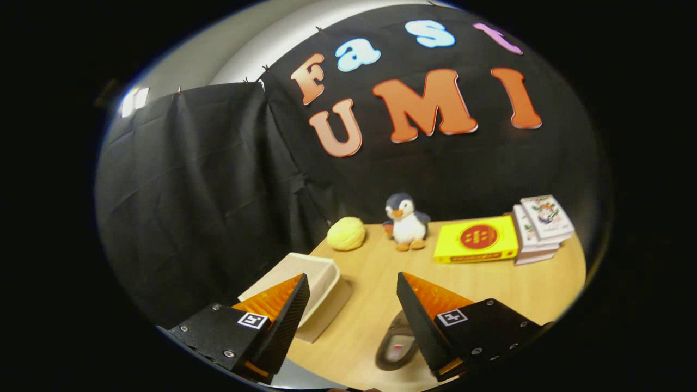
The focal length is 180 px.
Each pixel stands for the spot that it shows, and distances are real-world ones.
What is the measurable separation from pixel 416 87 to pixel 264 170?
979 mm

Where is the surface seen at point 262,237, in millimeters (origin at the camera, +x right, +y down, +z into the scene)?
(-543, 236, 955)

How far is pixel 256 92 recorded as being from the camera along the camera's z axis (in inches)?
35.48

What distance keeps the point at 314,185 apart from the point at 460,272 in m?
1.044

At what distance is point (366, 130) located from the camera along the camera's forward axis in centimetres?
80.5

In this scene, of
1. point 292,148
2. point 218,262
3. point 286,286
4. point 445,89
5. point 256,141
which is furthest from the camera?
point 292,148

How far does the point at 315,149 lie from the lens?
1.043 metres

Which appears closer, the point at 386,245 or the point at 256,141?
the point at 386,245

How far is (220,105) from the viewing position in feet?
2.375

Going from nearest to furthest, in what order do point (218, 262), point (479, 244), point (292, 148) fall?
point (479, 244) < point (218, 262) < point (292, 148)

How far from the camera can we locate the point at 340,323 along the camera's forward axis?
1.225 feet

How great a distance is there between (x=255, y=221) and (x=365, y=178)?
70.1cm

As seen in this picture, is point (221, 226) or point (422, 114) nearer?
point (422, 114)

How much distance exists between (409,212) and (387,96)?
58.1cm

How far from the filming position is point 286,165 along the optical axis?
1101mm

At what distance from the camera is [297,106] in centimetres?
91.0

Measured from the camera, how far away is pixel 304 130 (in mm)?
990

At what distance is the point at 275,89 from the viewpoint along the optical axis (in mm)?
891

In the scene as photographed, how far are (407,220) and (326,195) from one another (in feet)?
2.428

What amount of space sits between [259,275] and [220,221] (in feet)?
1.413

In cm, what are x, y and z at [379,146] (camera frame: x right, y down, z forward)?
(13.0, -31.8, 82.2)

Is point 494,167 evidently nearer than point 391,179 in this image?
Yes

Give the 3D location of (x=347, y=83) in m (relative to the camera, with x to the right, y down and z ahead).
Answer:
(-0.029, -0.667, 0.683)
